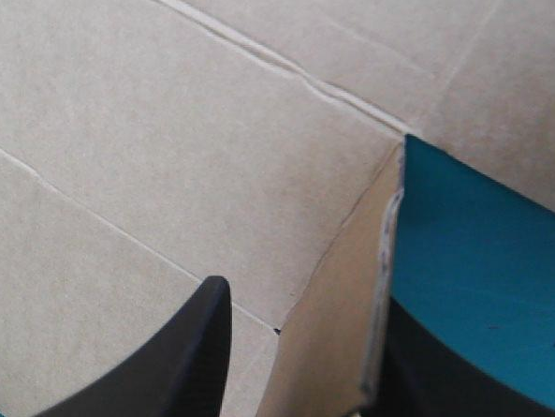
How far away does the spot at pixel (x=50, y=334) sit from the point where this was shot, in centimetres?
~26.9 cm
How far away does the spot at pixel (x=116, y=304) sit from the point where this was shot, in centimetres?
~22.9 cm
How far away does the spot at pixel (x=453, y=241) sit from the point where this was shot, in centimetres?
~14.1 cm
How far away does the spot at pixel (x=504, y=198) sit from the point where this was shot, in centimetres?
~12.8 cm
